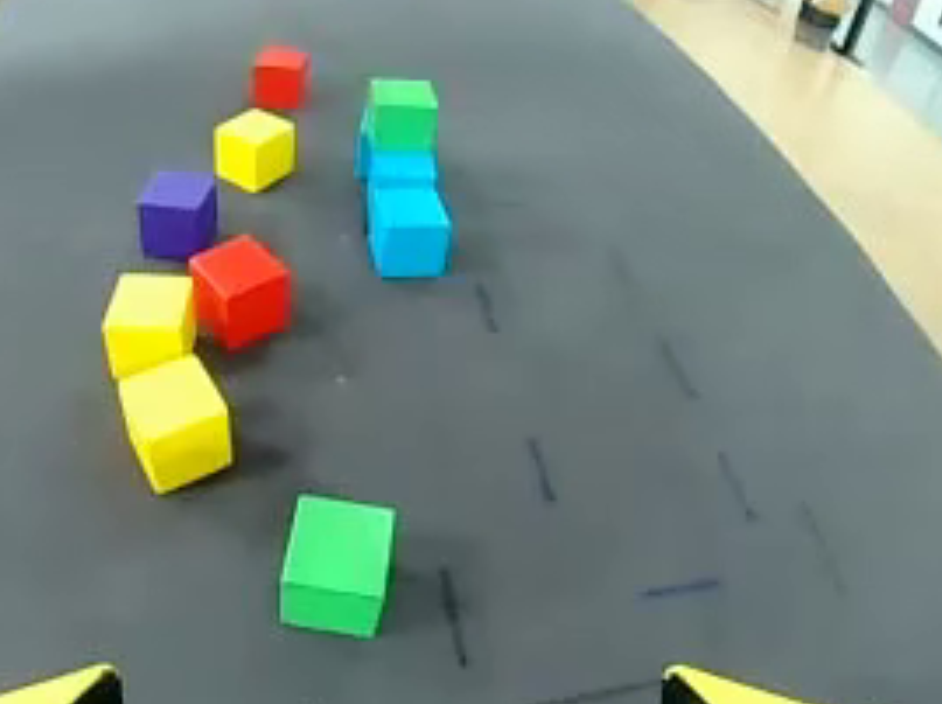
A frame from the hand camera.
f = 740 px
Measure the width of the yellow cube at (173, 408) from the image.
A) 1.3 in
B) 2.4 in
A
To grasp the green cube at (337, 548), what opening width is needed?
A) 0.7 in
B) 2.1 in
C) 1.2 in
D) 3.8 in
C
Which lies at a shorter distance from the camera: the green cube at (337, 548) or the red plastic cube at (243, 288)?
A) the red plastic cube
B) the green cube
B
Which one is more distant from the lens: the purple cube at (180, 197) or the yellow cube at (173, 408)?
A) the yellow cube
B) the purple cube
B
what is distance between the red plastic cube at (243, 288) and the green cube at (337, 548)
A) 4.7 in
B) 2.8 in
A
